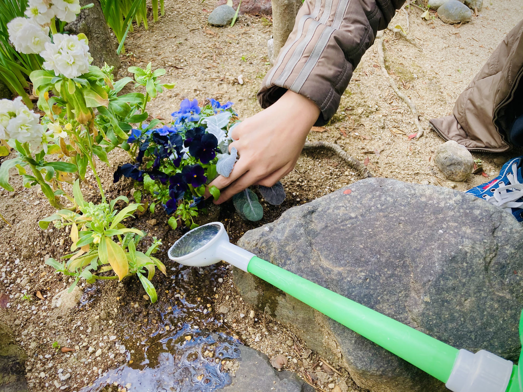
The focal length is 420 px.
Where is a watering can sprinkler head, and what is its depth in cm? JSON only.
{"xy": [208, 247], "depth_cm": 39.9}
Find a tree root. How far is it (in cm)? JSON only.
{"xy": [394, 86], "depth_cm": 74.4}
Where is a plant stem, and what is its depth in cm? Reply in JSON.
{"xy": [40, 178], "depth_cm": 37.3}
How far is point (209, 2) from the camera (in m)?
0.927
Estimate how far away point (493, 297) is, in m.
0.344
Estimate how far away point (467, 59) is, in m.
0.911
